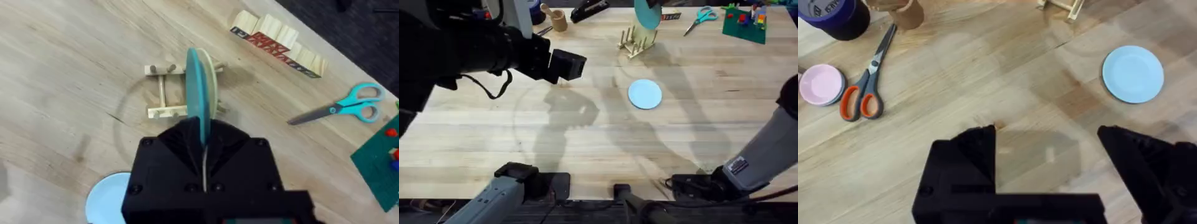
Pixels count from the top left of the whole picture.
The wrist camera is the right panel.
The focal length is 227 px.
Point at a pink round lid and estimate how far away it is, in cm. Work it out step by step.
Pixel: (821, 84)
Edge pixels: (822, 64), (822, 105)
Size in pixels = 105 - 64 = 41 px
True size ~ 8.2 cm
Distance from the camera = focal length * true size / size in pixels = 227 * 8.2 / 41 = 45.4 cm
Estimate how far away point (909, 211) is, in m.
0.401
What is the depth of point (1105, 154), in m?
0.414
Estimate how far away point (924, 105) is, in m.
0.435
